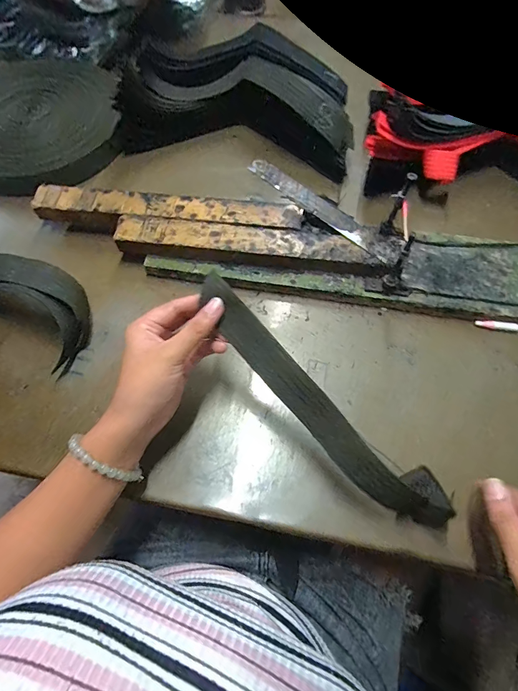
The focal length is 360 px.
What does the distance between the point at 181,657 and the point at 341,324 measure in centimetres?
32.1

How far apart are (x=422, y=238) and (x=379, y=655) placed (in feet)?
1.556

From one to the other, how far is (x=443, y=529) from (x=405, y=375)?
0.480 feet

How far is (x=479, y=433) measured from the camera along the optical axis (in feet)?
1.185

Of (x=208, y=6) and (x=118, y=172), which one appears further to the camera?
(x=208, y=6)

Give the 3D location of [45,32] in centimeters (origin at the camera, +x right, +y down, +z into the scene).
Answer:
(-34.7, -50.7, 58.6)

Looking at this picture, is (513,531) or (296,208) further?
(296,208)

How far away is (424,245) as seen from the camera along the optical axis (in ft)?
1.431

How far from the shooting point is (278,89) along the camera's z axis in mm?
477

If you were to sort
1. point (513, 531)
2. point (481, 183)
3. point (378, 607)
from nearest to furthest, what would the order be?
1. point (513, 531)
2. point (378, 607)
3. point (481, 183)

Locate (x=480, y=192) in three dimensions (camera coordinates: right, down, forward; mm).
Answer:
(308, -213, 502)

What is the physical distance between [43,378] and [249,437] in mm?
233

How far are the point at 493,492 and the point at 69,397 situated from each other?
39.8 cm

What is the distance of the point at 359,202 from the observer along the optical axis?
0.490 metres

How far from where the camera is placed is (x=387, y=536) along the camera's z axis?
32.1 centimetres

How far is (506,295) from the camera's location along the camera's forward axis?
0.404 m

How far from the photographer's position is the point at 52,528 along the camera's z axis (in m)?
0.275

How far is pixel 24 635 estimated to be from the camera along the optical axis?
0.168 metres

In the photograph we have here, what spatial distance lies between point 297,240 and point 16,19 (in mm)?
625

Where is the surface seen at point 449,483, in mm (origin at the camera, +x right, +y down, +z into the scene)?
(175, 127, 332)

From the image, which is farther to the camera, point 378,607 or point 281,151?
point 281,151

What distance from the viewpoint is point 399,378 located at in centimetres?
38.4

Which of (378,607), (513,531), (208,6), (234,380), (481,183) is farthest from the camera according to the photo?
(208,6)
